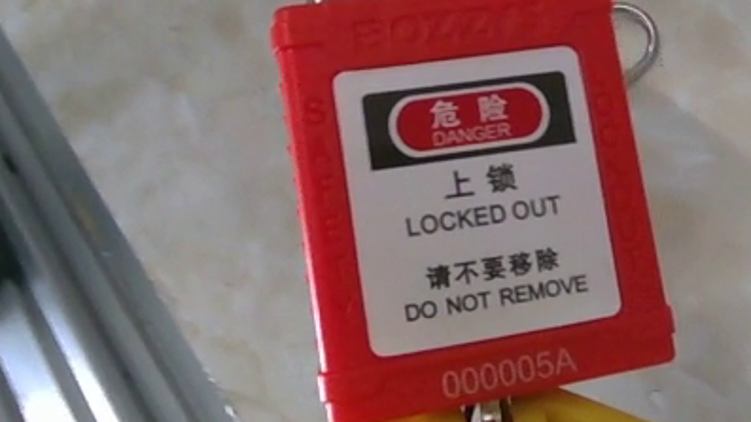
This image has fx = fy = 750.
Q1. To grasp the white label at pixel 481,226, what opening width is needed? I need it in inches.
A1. The width across the white label at pixel 481,226 works out to 1.1 inches.

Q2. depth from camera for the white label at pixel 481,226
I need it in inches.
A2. From the viewpoint of this photo, the white label at pixel 481,226 is 3.1 inches away.

